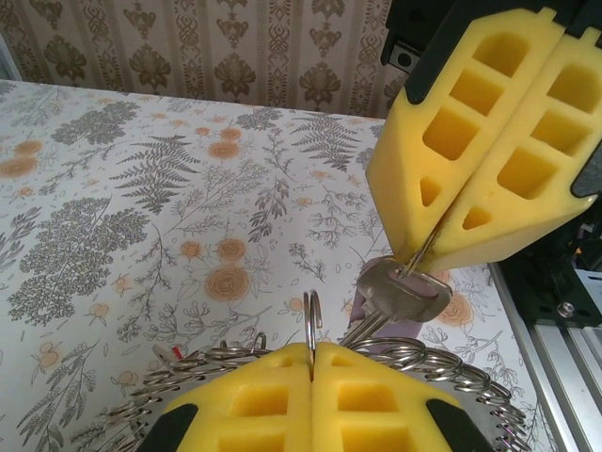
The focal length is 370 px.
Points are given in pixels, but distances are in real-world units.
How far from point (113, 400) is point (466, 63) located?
28.6 cm

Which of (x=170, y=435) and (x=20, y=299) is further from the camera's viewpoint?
(x=20, y=299)

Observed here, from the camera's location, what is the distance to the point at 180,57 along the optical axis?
0.59 metres

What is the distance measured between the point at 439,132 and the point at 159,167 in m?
0.42

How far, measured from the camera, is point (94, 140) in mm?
475

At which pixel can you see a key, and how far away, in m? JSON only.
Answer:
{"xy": [400, 292], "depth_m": 0.102}

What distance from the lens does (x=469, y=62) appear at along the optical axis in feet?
0.28

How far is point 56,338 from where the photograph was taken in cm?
28.1

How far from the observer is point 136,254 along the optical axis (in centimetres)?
34.6

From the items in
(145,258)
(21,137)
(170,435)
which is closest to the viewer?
(170,435)

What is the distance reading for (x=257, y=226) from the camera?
38.7 centimetres

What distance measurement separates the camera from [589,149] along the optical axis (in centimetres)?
8.2

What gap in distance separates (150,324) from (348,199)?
9.77 inches

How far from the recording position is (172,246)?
14.09 inches

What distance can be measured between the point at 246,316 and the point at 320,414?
0.26 meters

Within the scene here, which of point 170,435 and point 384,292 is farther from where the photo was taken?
point 384,292

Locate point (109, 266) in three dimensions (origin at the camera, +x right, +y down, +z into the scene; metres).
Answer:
(-0.178, 0.036, 0.334)

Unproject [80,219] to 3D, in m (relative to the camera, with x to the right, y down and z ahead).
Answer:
(-0.230, -0.007, 0.373)
